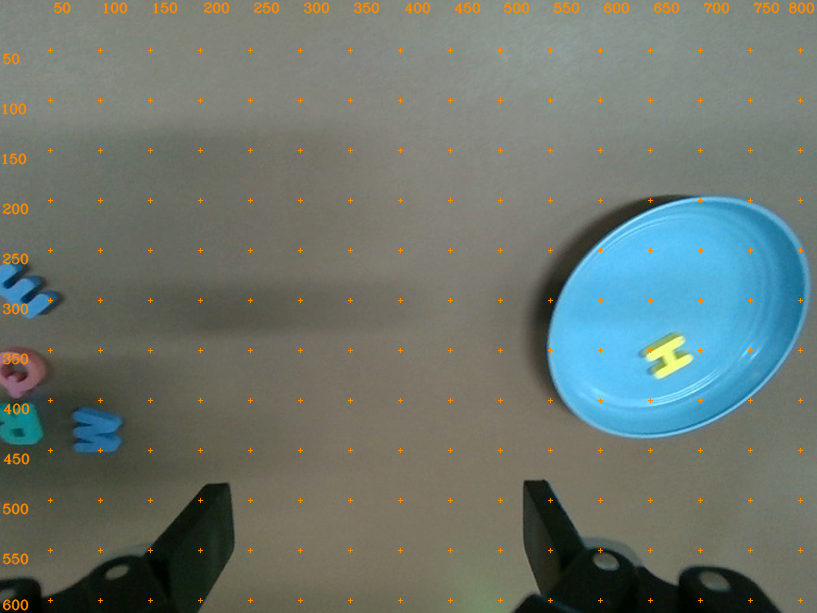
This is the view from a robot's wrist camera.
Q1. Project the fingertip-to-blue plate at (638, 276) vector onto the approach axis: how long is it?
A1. About 0.209 meters along the axis.

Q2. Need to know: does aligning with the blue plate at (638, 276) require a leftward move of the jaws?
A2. no

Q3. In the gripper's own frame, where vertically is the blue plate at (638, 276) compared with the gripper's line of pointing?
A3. Move 0.060 meters up.

